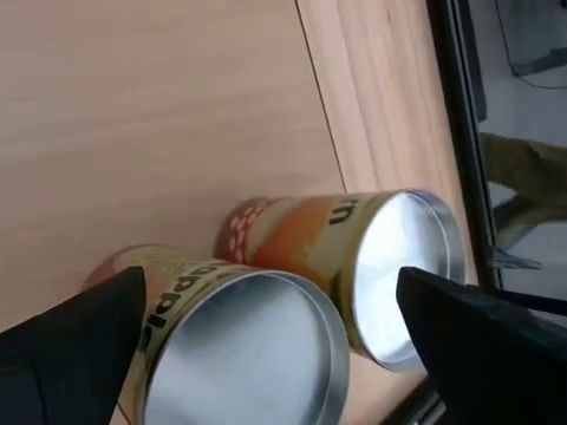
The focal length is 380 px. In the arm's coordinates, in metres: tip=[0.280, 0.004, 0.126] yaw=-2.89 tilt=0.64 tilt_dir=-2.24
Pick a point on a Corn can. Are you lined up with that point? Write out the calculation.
Corn can: at (363, 283)
Where the gripper would land if lowered straight down: (269, 278)
Gap right in the image ≈ 0.037 m
Gap up in the image ≈ -0.004 m
Image right, in the arm's axes = (cos(yaw), sin(yaw)) = (cos(-2.89), sin(-2.89)) = (-0.969, -0.249)
Image up, in the arm's axes = (-sin(yaw), cos(yaw)) = (0.249, -0.969)
Move = gap right × image right + gap up × image up = 0.037 × (-0.969, -0.249) + (-0.004) × (0.249, -0.969) = (-0.037, -0.005) m
New position = tip + move = (0.280, 0.004) + (-0.037, -0.005) = (0.243, -0.001) m
Length of the move = √((-0.037)² + (-0.005)²) = 0.037 m
Lined up (within 0.02 m)? 0.037 ≥ 0.02, so no
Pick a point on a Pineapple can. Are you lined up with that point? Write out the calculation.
Pineapple can: at (245, 342)
Where the gripper would land if lowered straight down: (269, 278)
Gap right in the image ≈ -0.007 m
Gap up in the image ≈ -0.018 m
Image right, in the arm's axes = (cos(yaw), sin(yaw)) = (cos(-2.89), sin(-2.89)) = (-0.969, -0.249)
Image up, in the arm's axes = (-sin(yaw), cos(yaw)) = (0.249, -0.969)
Move = gap right × image right + gap up × image up = -0.007 × (-0.969, -0.249) + (-0.018) × (0.249, -0.969) = (0.002, 0.019) m
New position = tip + move = (0.280, 0.004) + (0.002, 0.019) = (0.282, 0.023) m
Length of the move = √(0.002² + 0.019²) = 0.019 m
Lined up (within 0.02 m)? 0.019 < 0.02, so yes
